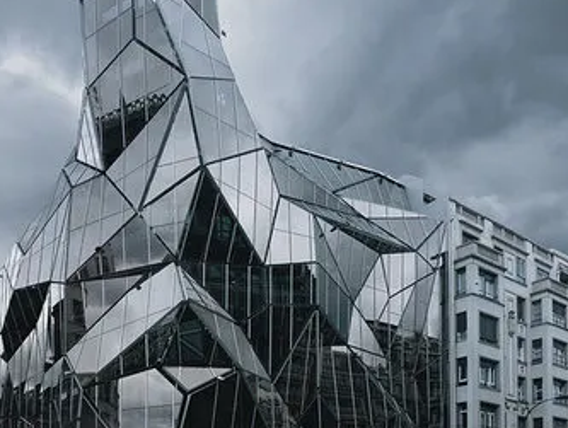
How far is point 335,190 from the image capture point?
5859 centimetres

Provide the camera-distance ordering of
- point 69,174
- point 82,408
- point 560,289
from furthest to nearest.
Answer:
point 560,289, point 69,174, point 82,408

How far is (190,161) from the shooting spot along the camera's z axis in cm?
4309

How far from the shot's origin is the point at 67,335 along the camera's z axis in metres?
43.2

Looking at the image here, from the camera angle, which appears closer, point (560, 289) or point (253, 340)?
point (253, 340)

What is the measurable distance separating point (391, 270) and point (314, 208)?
6.44 metres

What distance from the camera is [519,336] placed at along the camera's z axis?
66336mm

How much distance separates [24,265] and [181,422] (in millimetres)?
17653

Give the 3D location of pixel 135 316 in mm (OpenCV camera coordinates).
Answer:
(-7027, 4847, 40907)

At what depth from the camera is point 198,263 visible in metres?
41.8

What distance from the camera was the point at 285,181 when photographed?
50.9 m

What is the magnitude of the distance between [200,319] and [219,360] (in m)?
2.08

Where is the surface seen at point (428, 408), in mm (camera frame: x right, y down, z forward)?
(8704, 11762, 53663)

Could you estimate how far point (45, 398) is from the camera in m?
44.0

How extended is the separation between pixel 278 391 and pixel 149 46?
1907 centimetres

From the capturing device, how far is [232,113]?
151 ft

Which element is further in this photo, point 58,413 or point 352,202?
point 352,202

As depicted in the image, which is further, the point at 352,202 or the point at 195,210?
the point at 352,202

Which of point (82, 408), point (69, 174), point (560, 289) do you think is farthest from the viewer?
point (560, 289)

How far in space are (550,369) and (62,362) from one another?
3853 cm

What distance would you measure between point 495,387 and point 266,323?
2453cm

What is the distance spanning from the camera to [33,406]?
1785 inches

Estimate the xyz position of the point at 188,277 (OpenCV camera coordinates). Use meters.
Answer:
(-4.52, 2.98, 41.13)
